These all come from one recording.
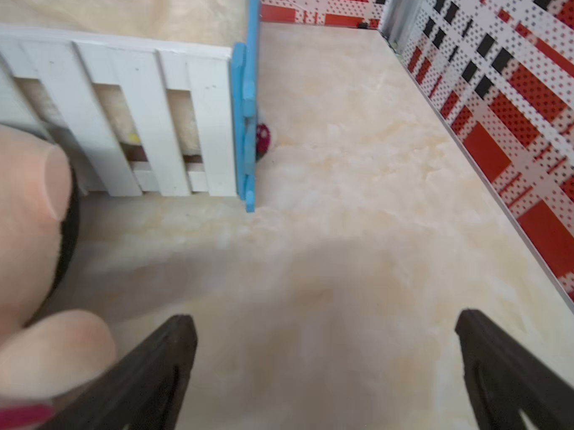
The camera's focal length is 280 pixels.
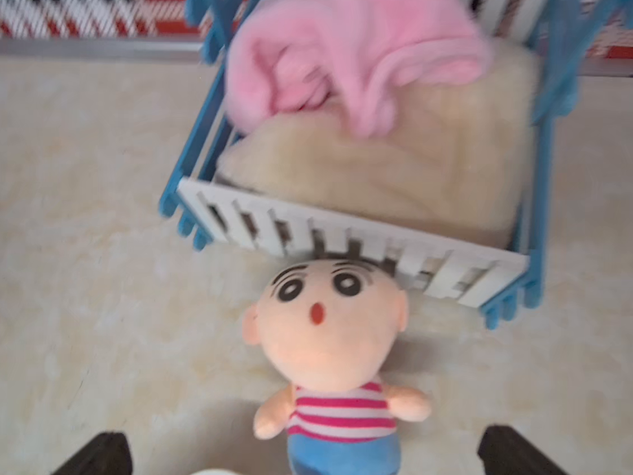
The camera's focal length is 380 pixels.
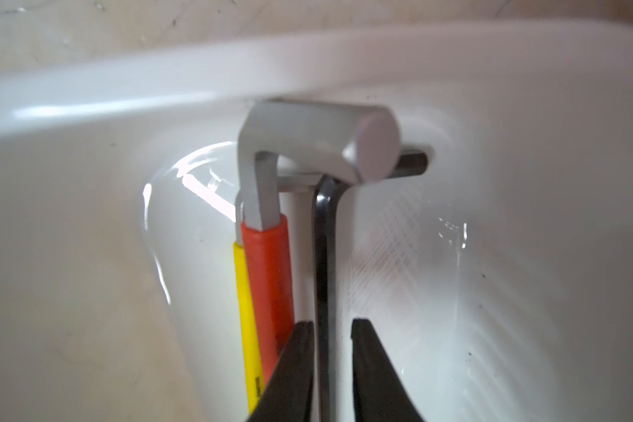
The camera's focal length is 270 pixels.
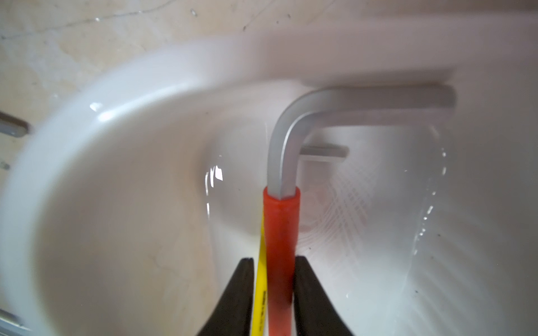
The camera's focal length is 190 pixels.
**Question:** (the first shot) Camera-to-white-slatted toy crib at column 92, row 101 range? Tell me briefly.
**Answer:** Somewhere near 14.1 centimetres.

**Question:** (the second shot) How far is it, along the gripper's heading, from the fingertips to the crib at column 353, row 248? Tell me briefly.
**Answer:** About 22.7 centimetres, forward only.

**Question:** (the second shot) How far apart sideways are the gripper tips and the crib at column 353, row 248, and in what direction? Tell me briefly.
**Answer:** 4.7 centimetres to the right.

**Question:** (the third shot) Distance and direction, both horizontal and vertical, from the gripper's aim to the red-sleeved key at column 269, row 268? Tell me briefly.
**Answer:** Approximately 1.7 centimetres to the left and 3.5 centimetres up.

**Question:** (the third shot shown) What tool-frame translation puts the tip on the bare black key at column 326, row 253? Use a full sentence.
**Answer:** Move 0.1 centimetres to the left, 2.0 centimetres up and 2.3 centimetres forward.

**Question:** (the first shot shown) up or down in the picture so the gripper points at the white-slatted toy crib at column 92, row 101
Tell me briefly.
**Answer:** Looks like up.

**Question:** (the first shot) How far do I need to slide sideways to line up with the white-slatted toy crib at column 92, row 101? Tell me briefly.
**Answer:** Should be 11.5 centimetres to the left.

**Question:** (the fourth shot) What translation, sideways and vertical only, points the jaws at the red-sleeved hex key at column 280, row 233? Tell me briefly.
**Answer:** Shift 0.4 centimetres to the right and 3.3 centimetres up.

